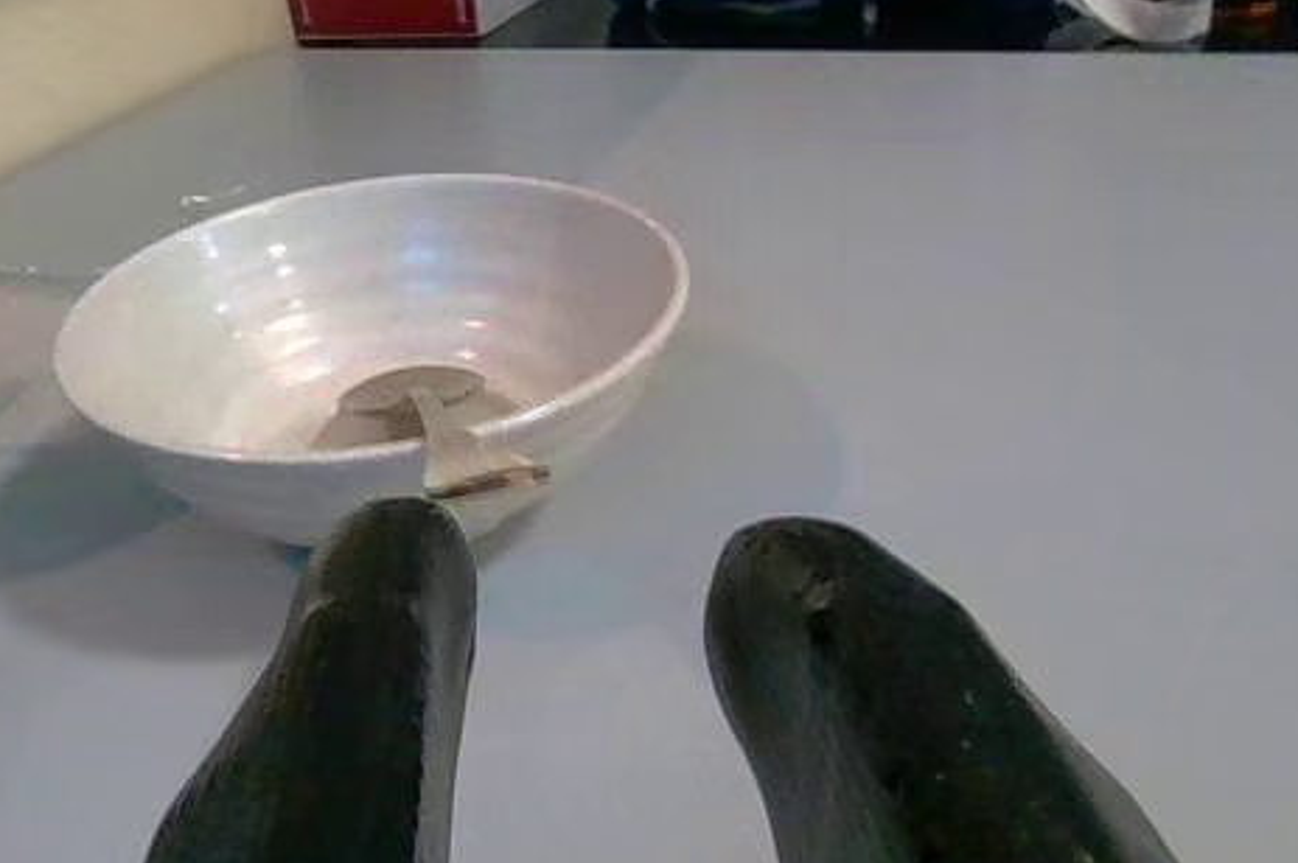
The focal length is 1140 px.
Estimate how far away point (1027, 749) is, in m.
0.065
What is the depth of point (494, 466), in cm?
23.1
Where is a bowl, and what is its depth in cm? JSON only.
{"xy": [377, 351], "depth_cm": 34.6}
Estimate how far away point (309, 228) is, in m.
0.339
